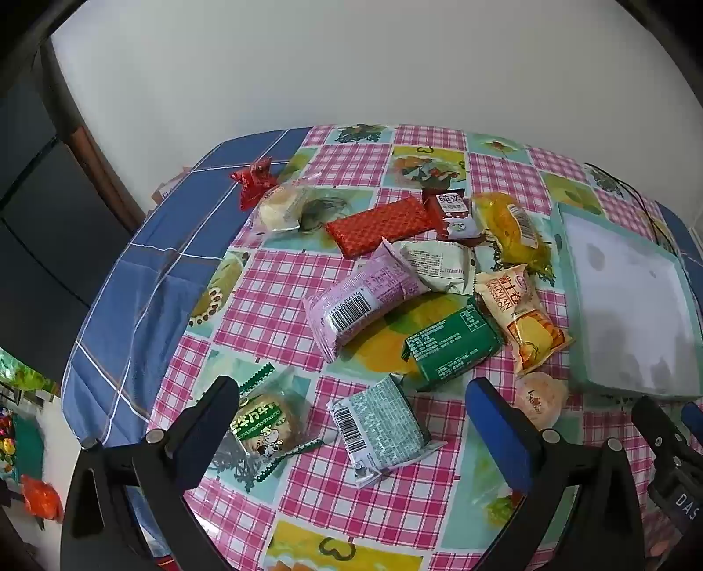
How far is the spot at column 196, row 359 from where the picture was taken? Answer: about 23.9 centimetres
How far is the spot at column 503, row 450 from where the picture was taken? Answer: about 7.1 centimetres
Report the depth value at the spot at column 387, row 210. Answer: about 29.5 centimetres
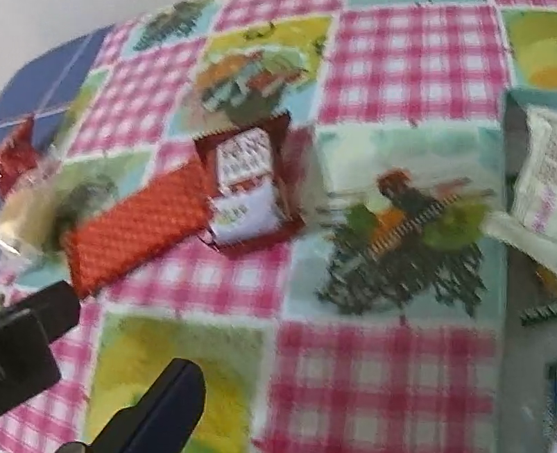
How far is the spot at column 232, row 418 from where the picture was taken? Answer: about 19.2 centimetres
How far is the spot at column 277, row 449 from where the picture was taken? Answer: about 17.7 centimetres
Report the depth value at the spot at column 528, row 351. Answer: about 15.3 centimetres
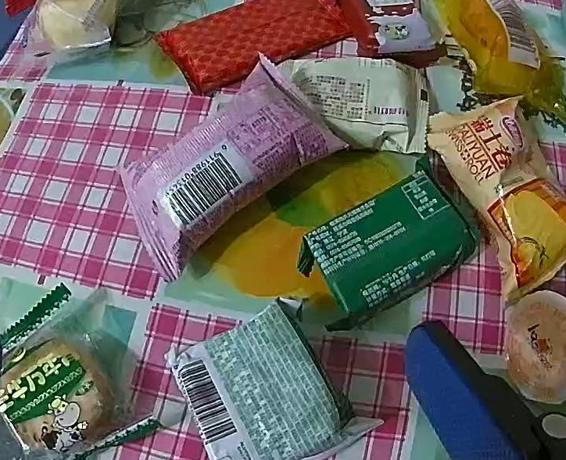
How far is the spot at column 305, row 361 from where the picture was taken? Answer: about 17.8 centimetres
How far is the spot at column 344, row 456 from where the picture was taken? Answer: about 18.2 centimetres
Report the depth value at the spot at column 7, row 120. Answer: about 26.2 centimetres
